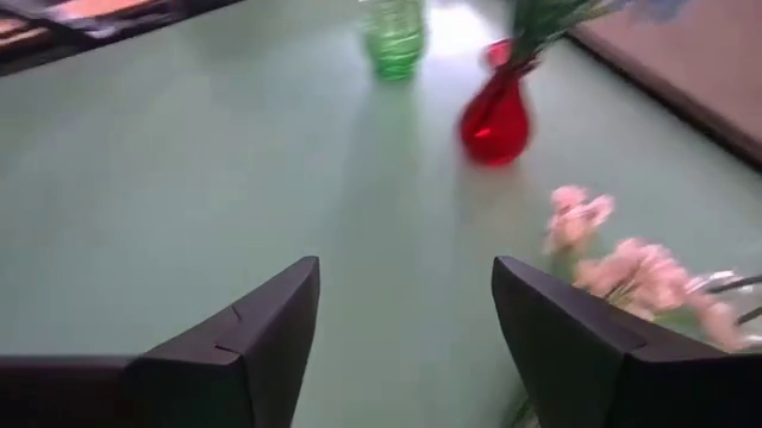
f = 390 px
Keeping the red vase at (495, 118) fixed, does the gripper need to slide rightward to come in line with it? yes
where is the green vase at (393, 23) relative to the red vase at (495, 118) in camera left/right, up/down, forward/back terms? I need it in inches. left 3.3 / up 4.3 / forward 2.3
